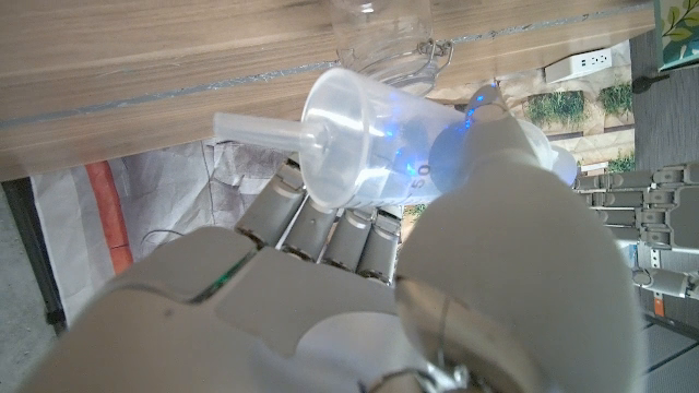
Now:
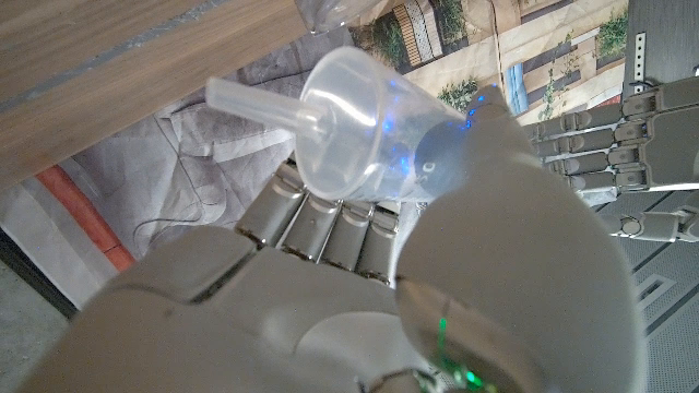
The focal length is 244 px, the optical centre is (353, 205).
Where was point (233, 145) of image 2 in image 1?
[259, 182]
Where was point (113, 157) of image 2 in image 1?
[154, 166]
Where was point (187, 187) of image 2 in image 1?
[207, 208]
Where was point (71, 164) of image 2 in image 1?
[118, 163]
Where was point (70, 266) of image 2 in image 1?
[74, 254]
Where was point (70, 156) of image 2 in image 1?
[121, 157]
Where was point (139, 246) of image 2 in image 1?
[143, 250]
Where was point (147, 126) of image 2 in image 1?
[193, 148]
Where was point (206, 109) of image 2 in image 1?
[247, 147]
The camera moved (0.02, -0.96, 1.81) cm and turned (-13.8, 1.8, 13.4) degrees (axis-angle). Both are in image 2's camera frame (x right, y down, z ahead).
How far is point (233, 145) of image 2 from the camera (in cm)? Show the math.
Match in image 1: (259, 182)
Lens distortion: small
With the camera's turn undone = (259, 182) rotated by (13.8, -1.8, -13.4) degrees = (236, 145)
Disparity in x = 236 - 233 = 3 px, too small to triangulate
Depth ≈ 51.6 cm
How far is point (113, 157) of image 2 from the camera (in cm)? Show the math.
Match in image 1: (154, 166)
Lens distortion: small
With the camera's turn undone = (154, 166) rotated by (13.8, -1.8, -13.4) degrees = (120, 154)
Disparity in x = 120 - 113 = 7 px, too small to triangulate
Depth ≈ 47.0 cm
